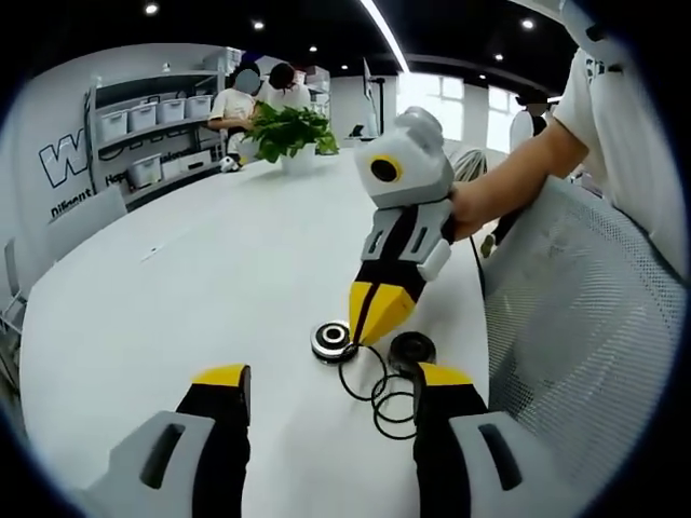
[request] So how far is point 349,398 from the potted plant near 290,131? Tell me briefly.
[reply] From point 349,398 to the potted plant near 290,131 it is 84.2 cm.
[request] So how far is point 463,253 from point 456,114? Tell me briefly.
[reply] From point 463,253 to point 456,114 it is 512.1 cm.
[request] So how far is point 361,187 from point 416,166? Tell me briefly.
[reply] From point 361,187 to point 416,166 it is 54.5 cm.
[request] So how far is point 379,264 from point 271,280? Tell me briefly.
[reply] From point 379,264 to point 271,280 it is 16.9 cm.
